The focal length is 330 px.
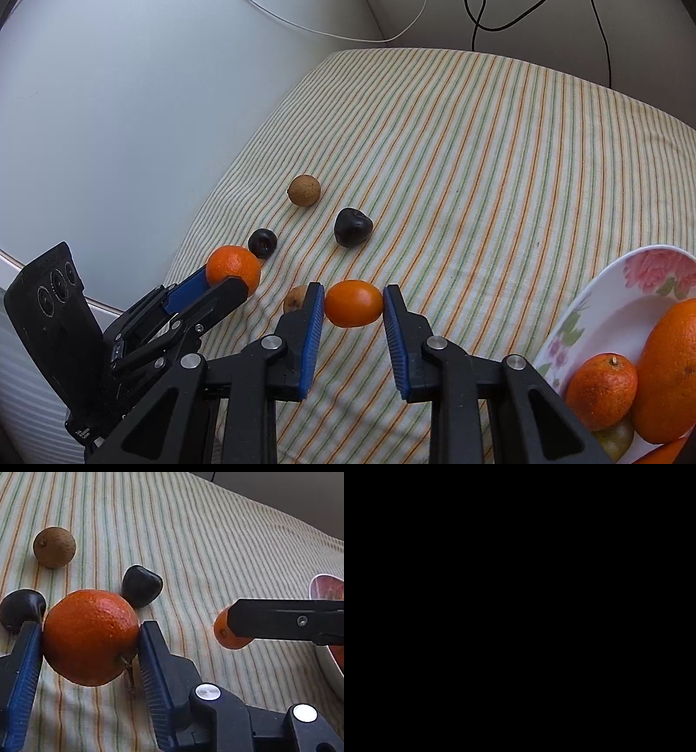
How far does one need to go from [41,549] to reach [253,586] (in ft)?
0.61

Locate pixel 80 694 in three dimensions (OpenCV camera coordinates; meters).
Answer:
(-0.042, 0.041, 0.150)

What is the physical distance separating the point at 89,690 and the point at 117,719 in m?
0.02

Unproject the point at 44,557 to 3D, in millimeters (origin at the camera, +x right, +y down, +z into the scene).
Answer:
(-73, -31, 178)

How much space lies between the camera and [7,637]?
0.483ft

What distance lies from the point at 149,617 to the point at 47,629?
0.315ft

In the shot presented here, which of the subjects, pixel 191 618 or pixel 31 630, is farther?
pixel 191 618

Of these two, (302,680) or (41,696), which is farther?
(302,680)

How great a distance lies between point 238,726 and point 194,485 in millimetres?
335

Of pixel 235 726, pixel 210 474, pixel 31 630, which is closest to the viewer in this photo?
pixel 235 726

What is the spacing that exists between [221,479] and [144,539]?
0.36 m

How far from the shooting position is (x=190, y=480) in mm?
368

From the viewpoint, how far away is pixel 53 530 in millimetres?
180

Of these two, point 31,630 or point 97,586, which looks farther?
point 97,586

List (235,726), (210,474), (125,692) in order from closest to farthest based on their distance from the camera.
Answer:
(235,726) < (125,692) < (210,474)

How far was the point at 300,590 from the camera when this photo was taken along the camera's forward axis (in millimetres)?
332

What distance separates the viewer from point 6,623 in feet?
0.47

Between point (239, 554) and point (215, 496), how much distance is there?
0.10 m

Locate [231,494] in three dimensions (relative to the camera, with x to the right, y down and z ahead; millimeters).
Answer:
(82, -148, 406)

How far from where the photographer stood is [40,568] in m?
0.18

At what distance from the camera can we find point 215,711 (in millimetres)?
81

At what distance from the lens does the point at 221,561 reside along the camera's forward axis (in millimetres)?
288

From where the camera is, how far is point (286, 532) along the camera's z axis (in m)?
0.42
